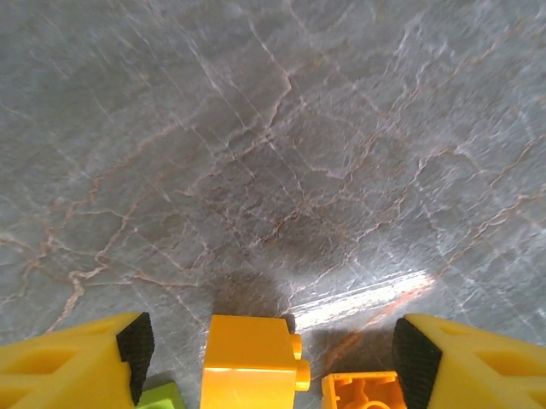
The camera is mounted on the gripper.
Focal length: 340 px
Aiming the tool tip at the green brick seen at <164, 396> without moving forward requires 4.1 centimetres left and 4.9 centimetres down.
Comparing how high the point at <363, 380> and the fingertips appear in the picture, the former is lower.
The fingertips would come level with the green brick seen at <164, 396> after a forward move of 1.3 centimetres.
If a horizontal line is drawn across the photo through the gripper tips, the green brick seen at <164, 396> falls below it.
